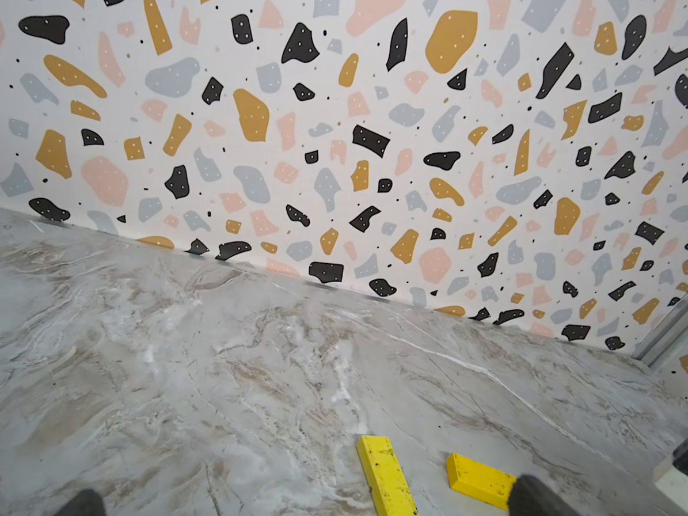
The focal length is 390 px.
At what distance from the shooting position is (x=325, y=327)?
49.0cm

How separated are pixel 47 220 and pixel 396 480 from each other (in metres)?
0.508

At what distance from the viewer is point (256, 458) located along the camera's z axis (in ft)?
0.998

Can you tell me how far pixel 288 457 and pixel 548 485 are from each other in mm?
280

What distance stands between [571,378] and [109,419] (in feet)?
2.068

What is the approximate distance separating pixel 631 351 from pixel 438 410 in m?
0.595

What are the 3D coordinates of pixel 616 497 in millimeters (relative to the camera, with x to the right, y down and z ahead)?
(286, 240, 439)

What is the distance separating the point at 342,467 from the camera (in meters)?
0.330

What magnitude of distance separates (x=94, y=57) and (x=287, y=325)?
14.22 inches

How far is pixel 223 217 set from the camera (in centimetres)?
53.7

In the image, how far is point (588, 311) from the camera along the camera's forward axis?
76.0 centimetres

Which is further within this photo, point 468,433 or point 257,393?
point 468,433

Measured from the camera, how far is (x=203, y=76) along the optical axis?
454 mm

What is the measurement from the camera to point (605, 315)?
773mm

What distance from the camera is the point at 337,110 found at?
0.508 m

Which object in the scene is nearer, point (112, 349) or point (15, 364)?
point (15, 364)

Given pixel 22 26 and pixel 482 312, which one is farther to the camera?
pixel 482 312

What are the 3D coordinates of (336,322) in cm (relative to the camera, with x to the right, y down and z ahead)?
(-1.3, 8.2, 51.0)

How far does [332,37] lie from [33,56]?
1.107 feet

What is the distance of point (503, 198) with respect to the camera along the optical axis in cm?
61.9

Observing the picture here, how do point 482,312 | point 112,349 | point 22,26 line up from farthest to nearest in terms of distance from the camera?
point 482,312, point 22,26, point 112,349

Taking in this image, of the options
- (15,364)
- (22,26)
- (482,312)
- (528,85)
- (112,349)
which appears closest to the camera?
(15,364)

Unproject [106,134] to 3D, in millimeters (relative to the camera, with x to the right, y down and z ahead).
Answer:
(-295, -142, 455)
